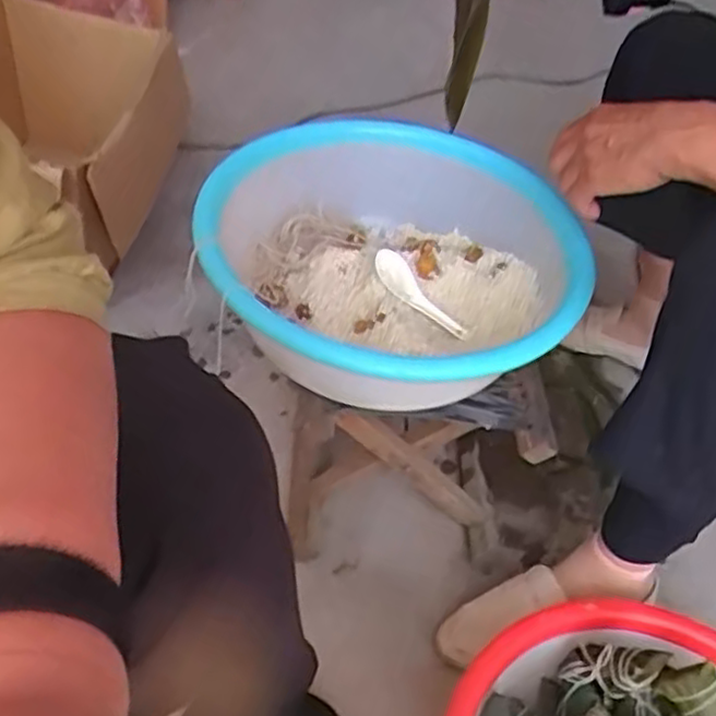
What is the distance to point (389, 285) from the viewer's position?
748mm

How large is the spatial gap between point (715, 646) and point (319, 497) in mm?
433

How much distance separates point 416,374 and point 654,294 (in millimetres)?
509

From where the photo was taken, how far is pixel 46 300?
0.290 m

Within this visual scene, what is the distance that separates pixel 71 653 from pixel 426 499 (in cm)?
69.8

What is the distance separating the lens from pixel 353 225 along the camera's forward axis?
32.69 inches

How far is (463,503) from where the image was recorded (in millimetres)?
852

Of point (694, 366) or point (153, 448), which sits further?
point (694, 366)

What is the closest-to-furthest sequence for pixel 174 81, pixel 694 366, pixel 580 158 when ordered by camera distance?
pixel 694 366
pixel 580 158
pixel 174 81

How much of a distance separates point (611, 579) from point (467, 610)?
14.9 cm

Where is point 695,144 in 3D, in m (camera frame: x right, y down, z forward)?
(0.229, -0.145, 0.509)

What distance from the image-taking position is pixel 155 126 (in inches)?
50.97

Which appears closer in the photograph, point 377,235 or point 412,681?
point 412,681

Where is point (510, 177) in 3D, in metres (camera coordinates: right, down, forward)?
(0.152, -0.180, 0.748)

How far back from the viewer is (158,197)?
1.296 m

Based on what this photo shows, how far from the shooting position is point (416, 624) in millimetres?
794

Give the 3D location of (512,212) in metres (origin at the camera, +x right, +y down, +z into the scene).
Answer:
(0.158, -0.149, 0.766)

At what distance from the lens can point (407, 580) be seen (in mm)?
831

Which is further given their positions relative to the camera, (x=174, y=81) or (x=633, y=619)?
(x=174, y=81)

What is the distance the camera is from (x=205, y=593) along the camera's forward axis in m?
0.413

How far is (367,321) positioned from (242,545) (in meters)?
0.345

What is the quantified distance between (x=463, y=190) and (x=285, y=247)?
0.654 ft

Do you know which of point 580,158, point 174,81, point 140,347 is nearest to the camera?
point 140,347
